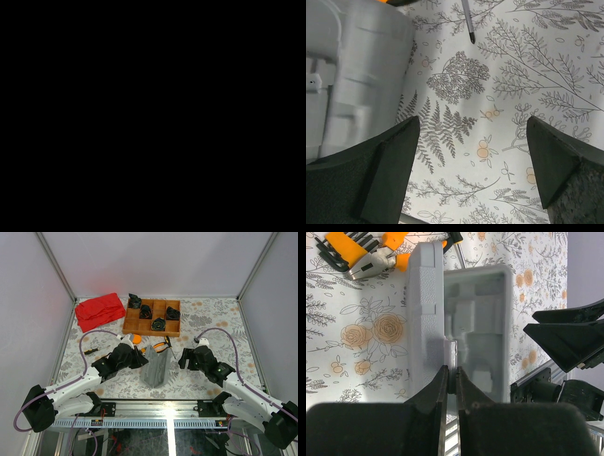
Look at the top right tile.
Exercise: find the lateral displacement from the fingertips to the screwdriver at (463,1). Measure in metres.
left: 0.011 m
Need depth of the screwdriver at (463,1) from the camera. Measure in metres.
approx. 0.235 m
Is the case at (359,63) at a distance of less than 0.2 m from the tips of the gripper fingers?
yes
